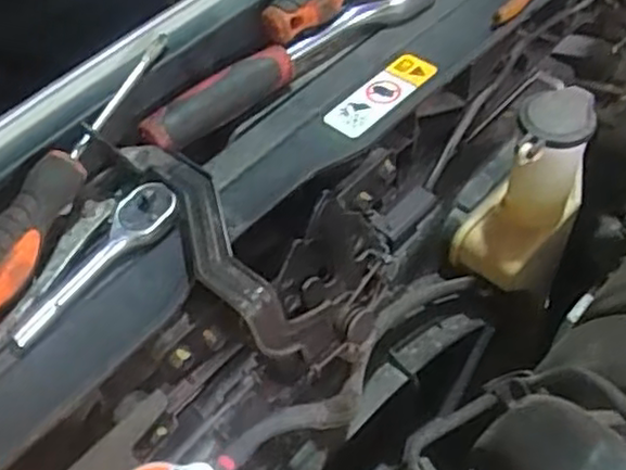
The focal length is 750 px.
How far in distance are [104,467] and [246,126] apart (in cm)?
20.5

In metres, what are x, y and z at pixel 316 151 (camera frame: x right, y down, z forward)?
(0.002, -0.047, 0.417)

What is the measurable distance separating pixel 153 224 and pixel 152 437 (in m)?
0.106

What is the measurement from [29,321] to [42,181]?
73mm

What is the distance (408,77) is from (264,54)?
0.088m

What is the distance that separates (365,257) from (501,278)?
0.166 meters

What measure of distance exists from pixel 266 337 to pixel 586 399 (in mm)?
175

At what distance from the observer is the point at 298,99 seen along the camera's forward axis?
0.448m

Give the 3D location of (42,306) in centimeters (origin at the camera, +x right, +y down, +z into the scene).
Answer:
(-13.2, 3.5, 36.0)

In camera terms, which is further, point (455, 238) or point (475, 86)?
point (455, 238)

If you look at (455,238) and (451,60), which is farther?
(455,238)

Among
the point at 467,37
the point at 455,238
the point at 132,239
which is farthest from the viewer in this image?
the point at 455,238

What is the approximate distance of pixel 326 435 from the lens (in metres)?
0.445

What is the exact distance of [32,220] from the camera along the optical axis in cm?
36.9

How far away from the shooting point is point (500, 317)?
0.603 meters

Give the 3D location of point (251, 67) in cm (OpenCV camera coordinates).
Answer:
(-3.7, -10.0, 44.1)

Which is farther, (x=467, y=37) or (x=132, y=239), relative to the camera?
(x=467, y=37)

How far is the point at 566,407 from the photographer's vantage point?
40.6 cm

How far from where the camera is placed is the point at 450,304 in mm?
547

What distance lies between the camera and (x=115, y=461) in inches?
13.56

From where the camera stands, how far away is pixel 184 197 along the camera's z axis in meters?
0.389

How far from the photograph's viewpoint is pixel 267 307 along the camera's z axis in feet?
1.146

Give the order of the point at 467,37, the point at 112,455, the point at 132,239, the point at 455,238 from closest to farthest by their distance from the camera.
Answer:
the point at 112,455 → the point at 132,239 → the point at 467,37 → the point at 455,238
